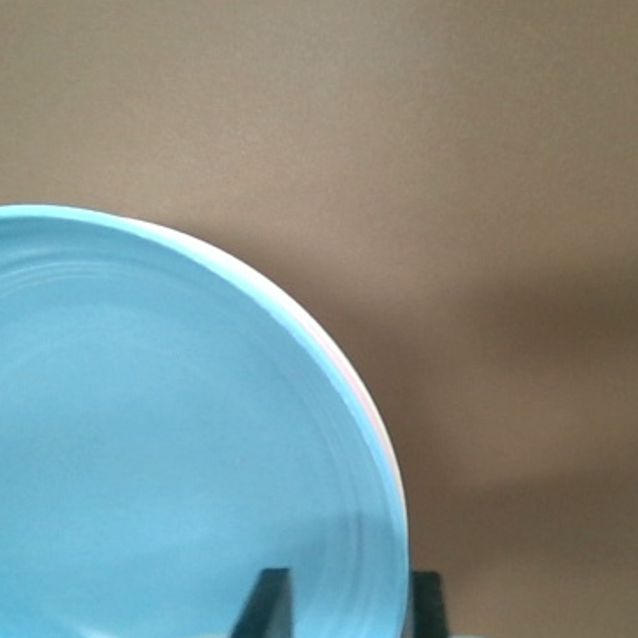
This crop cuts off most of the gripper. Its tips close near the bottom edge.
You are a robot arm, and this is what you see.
Vertically, in the gripper's view, how far is the blue plate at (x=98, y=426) from the jaws' center line? [centimetres] Leave out the unit. Use signs: + is up.
3.1

Identify whether the blue plate is left or right of the gripper in the image.
left

What's the camera depth reading for the blue plate? [centimetres] Leave out the unit.
23.2

